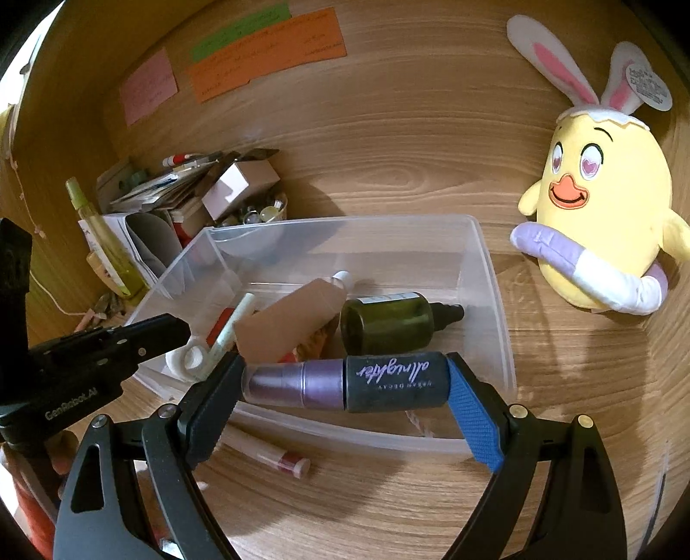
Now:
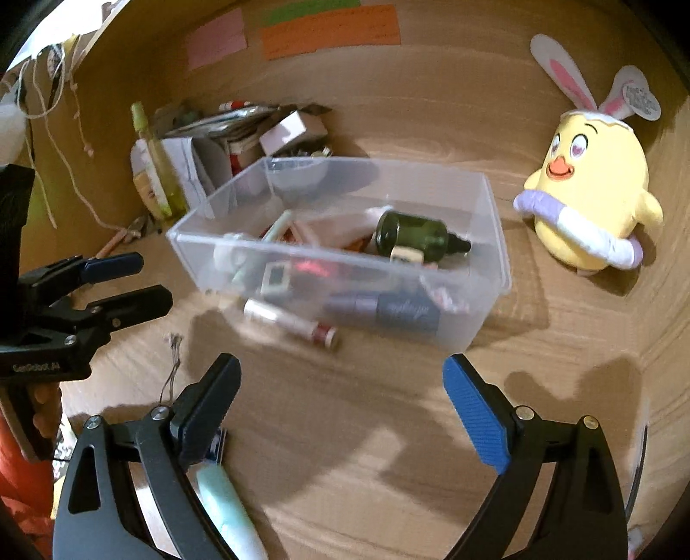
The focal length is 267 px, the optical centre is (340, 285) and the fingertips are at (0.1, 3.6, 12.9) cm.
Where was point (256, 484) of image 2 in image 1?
out of view
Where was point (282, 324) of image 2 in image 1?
[246, 453]
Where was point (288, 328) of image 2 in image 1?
[253, 457]
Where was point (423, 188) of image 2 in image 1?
[396, 242]
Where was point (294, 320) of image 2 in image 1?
[259, 447]
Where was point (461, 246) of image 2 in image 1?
[451, 315]
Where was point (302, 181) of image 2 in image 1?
[256, 245]
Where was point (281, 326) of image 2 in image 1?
[246, 455]
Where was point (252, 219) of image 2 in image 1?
[209, 297]
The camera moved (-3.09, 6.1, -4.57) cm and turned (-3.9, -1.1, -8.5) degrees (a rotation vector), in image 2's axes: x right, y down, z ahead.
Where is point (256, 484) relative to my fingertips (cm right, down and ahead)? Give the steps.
In image 1: out of view, so can't triangulate
Estimated depth ≈ 12.5 cm
Right of the camera ≈ -5.2 cm
Down from the camera ≈ 12.4 cm
Offset = (right, down, depth) - fingertips = (-5.2, 12.4, 12.5) - (0.1, 3.6, 12.9) = (-5.3, 8.8, -0.4) cm
If I closed now, would that point be between the fingertips? no
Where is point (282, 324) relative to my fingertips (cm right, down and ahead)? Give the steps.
In image 1: (246, 453)
Lens distortion: too large to triangulate
Estimated depth ≈ 20.2 cm
Right of the camera = (x - centre x) · depth / focal length = (282 - 340) · 20.2 / 267 = -4.4 cm
Down from the camera = (y - centre y) · depth / focal length = (324 - 285) · 20.2 / 267 = 3.0 cm
Offset = (right, down, depth) - fingertips = (-4.4, 3.0, 20.2) - (0.1, 3.6, 12.9) = (-4.5, -0.6, 7.3) cm
If I closed now, would that point be between the fingertips? no
